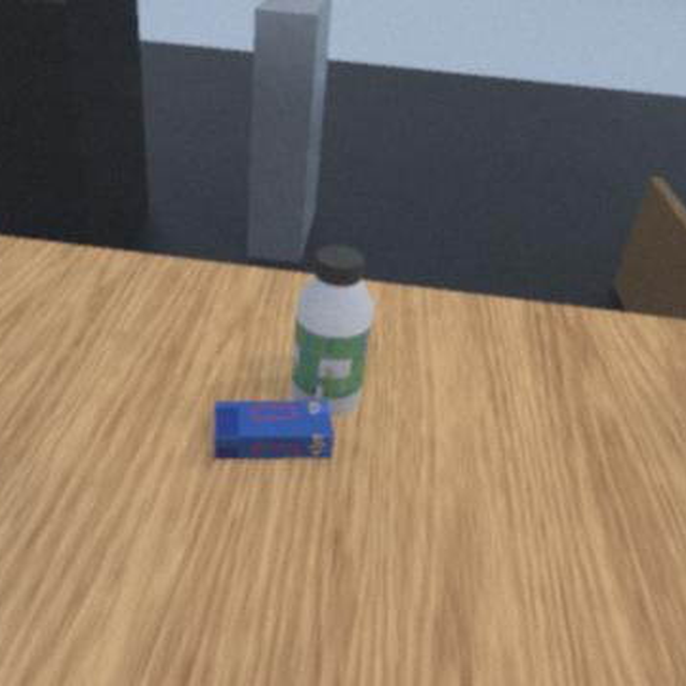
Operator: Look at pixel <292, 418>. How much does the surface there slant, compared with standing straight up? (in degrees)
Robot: 90°
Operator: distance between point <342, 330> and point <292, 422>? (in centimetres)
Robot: 6.5 centimeters
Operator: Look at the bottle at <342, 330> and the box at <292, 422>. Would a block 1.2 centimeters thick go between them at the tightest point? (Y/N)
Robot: N
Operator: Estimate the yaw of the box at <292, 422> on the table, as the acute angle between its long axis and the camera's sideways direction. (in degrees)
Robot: 8°
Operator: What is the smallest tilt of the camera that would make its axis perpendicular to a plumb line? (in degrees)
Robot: 34°
